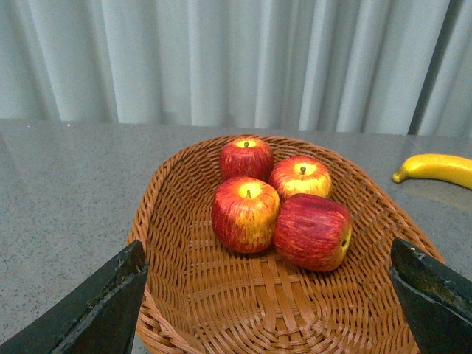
Suppose the apple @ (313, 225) and a cup placed at the exact middle of the image trade positions. Which way does the apple travel, right or left?
Answer:
left
If an ultrasonic sensor beside the lens pinged both, which echo would return last: the apple or the long yellow banana?
Answer:
the long yellow banana
If the camera had to dodge the apple, which way should it dodge, right or left?
Answer:
left
Scanning sideways across the image, starting from which edge, right or left, would the long yellow banana turn up later?
Answer:
left
Which of the apple or the long yellow banana could the wrist camera touch with a shorter straight move?
Answer:
the apple
